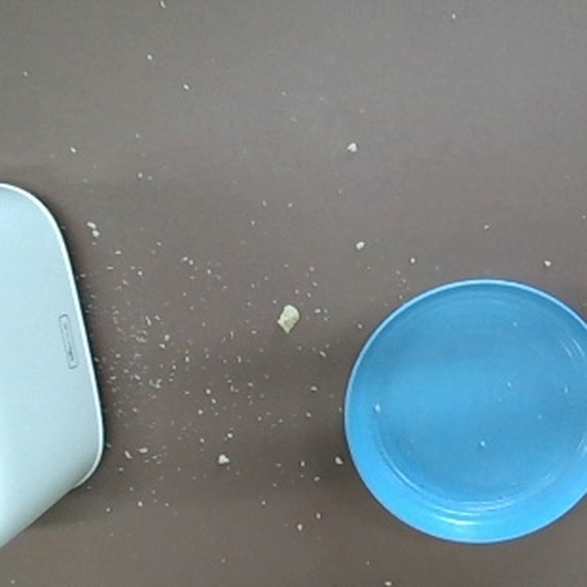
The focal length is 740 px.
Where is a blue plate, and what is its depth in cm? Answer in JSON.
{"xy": [481, 398], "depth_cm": 54.6}
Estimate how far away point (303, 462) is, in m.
0.56
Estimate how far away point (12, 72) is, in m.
0.51
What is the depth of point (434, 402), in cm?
54.7
